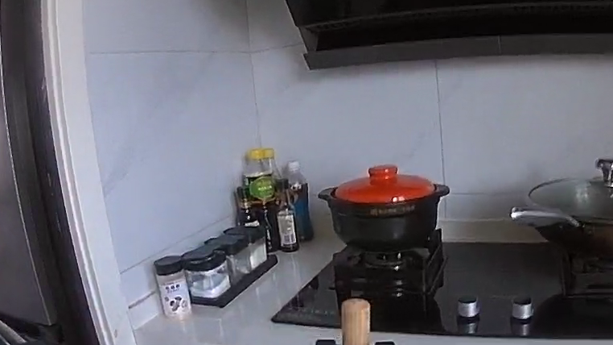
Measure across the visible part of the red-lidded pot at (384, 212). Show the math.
True size: about 16.9 cm
Edges: (363, 249), (393, 165)
Apparent size = sqrt((393 - 363)^2 + (249 - 165)^2) = 89 px
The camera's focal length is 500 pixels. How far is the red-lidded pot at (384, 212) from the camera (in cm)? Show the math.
Distance from the camera = focal length * true size / apparent size = 500 * 16.9 / 89 = 94.9 cm
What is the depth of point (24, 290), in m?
0.87
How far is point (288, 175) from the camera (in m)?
1.23
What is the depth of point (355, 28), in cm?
103.8
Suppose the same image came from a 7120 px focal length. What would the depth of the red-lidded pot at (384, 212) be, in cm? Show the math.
Distance from the camera = focal length * true size / apparent size = 7120 * 16.9 / 89 = 1352.0 cm
